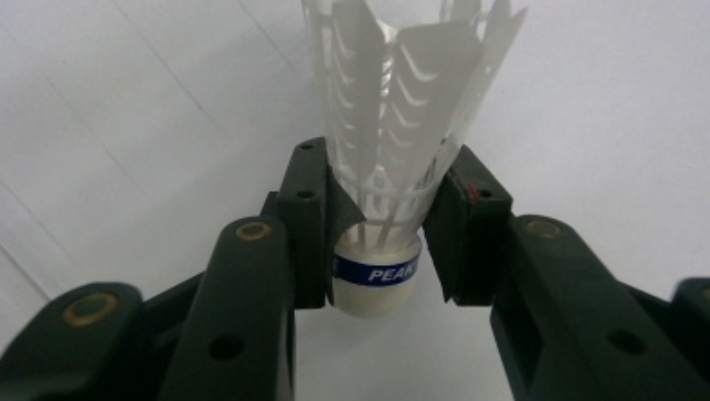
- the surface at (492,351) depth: 131 millimeters.
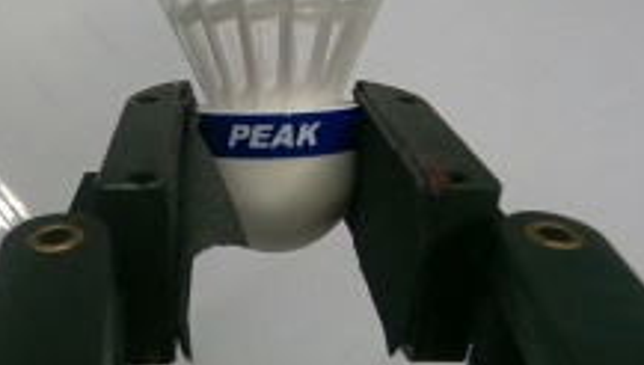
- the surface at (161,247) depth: 79 millimeters.
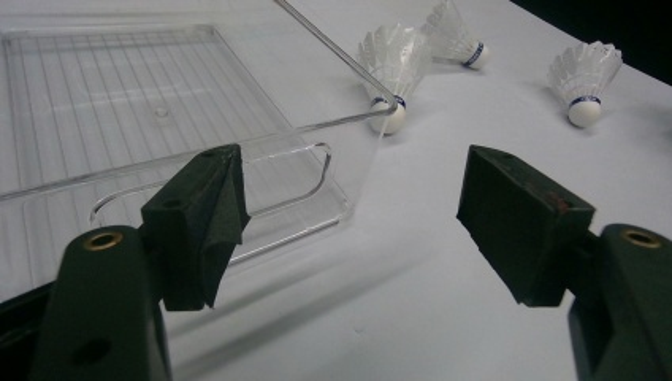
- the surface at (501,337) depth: 169 millimeters.
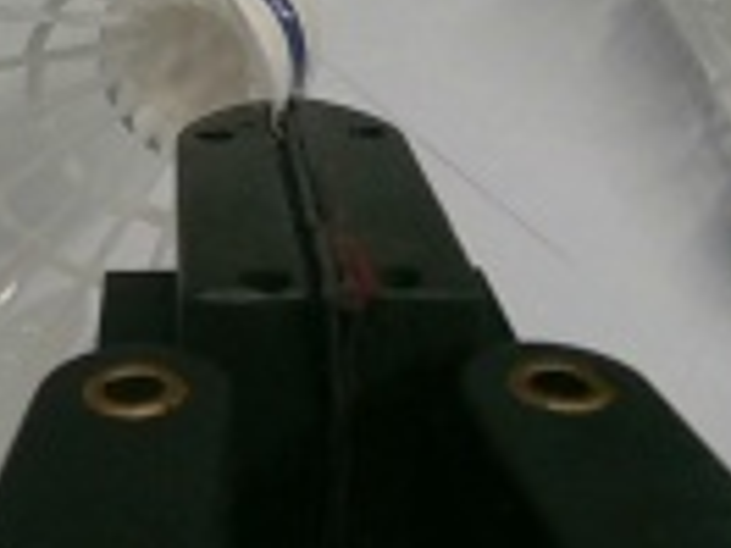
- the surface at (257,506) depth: 88 millimeters.
